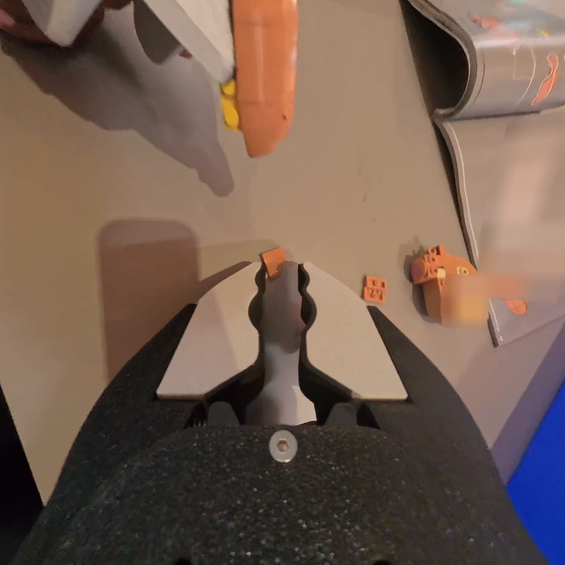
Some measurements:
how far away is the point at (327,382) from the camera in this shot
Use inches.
The camera is 2.6 in from the point at (327,382).
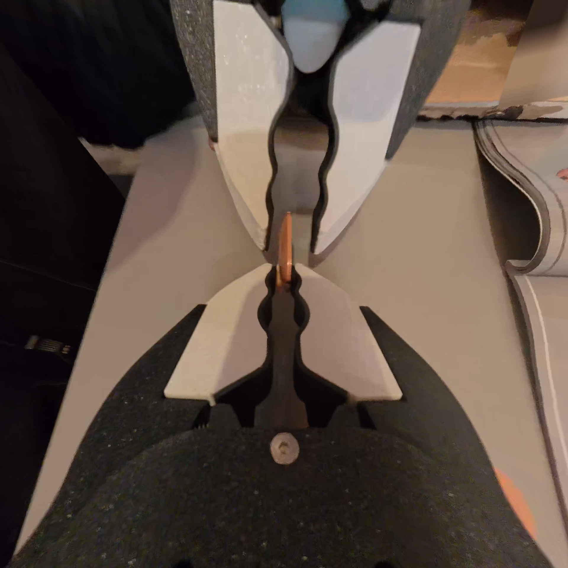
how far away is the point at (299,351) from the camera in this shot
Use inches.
The camera is 3.0 in from the point at (299,351).
